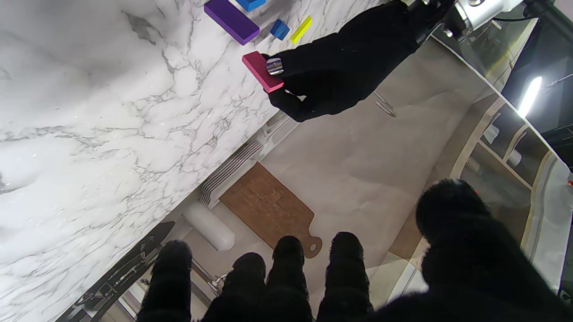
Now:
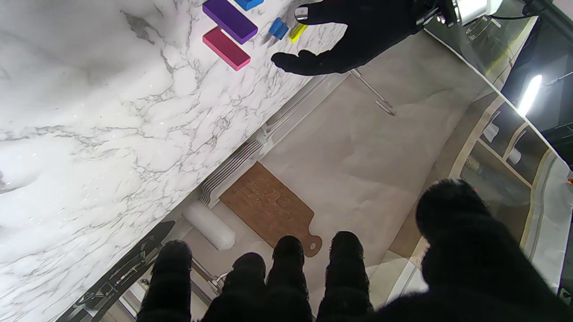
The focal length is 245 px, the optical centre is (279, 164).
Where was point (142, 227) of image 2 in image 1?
[141, 228]
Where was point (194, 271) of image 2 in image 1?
[194, 271]
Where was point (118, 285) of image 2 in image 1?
[117, 286]
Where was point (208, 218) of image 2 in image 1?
[208, 218]
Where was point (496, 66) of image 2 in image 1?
[496, 68]
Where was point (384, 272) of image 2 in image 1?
[385, 273]
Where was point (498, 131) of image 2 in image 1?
[499, 132]
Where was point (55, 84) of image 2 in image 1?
[56, 84]
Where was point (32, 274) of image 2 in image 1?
[31, 275]
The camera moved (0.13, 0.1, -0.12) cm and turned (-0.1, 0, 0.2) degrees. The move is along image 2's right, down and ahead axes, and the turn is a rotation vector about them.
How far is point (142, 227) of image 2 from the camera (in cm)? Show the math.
Match in image 1: (141, 228)
Lens distortion: small
Corrected for the turn = (141, 228) rotated by (0.1, 0, -0.2) degrees = (141, 228)
Shift in x = 141 − 142 = -1 px, too small to triangulate
Depth by eye ≈ 51.2 cm
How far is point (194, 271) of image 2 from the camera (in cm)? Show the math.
Match in image 1: (194, 271)
Lens distortion: small
Corrected for the turn = (194, 271) rotated by (0.1, 0, -0.2) degrees = (194, 271)
Shift in x = 194 − 194 = 0 px, too small to triangulate
Depth by eye ≈ 63.0 cm
